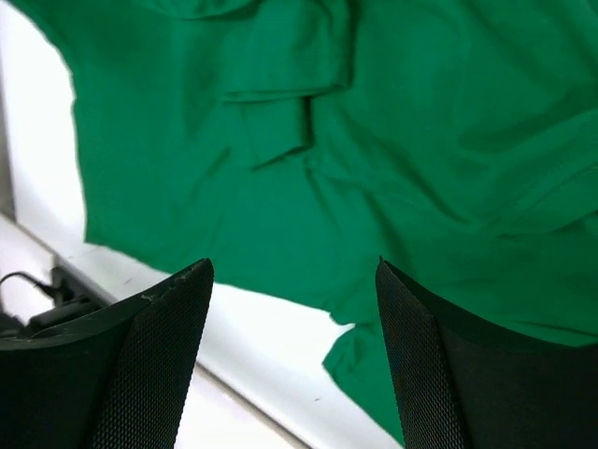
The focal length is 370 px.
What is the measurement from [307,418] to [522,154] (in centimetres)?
26.7

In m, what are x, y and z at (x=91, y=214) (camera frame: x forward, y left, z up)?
(0.424, 0.252, 0.008)

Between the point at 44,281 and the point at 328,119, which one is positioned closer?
the point at 328,119

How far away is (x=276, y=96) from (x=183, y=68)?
100 mm

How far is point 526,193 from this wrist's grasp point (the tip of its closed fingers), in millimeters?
108

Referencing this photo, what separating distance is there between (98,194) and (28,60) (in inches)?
7.52

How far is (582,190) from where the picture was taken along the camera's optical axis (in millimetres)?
151

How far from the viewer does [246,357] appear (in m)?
0.337

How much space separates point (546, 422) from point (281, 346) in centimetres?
27.7

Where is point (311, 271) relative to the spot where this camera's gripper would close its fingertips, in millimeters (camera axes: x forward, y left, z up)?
(121, -9, -17)

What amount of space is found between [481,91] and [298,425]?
29.5 cm

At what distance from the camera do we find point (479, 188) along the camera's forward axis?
16.8cm

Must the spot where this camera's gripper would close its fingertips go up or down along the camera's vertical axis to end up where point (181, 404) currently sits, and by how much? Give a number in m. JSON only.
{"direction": "down", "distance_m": 0.039}

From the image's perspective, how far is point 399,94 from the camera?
8.08 inches

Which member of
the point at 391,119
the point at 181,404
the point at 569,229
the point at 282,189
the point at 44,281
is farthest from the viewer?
the point at 44,281

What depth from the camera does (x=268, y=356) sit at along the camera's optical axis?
32.0 centimetres

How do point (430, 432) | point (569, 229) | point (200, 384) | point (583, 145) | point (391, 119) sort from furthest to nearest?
point (200, 384)
point (391, 119)
point (569, 229)
point (583, 145)
point (430, 432)

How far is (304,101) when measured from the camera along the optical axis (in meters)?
0.235

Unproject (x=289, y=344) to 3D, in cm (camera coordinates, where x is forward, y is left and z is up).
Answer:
(30.4, 1.5, -10.2)

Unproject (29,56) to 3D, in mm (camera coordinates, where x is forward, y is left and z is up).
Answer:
(429, 328, 195)

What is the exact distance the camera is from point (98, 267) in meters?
0.450

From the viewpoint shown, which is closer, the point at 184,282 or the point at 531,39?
the point at 184,282

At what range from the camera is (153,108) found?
0.326m

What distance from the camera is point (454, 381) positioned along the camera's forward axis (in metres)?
0.070

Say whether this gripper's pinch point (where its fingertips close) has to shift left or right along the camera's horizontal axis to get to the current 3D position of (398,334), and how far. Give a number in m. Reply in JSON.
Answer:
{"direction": "right", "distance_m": 0.034}

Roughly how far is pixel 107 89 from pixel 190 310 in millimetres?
323
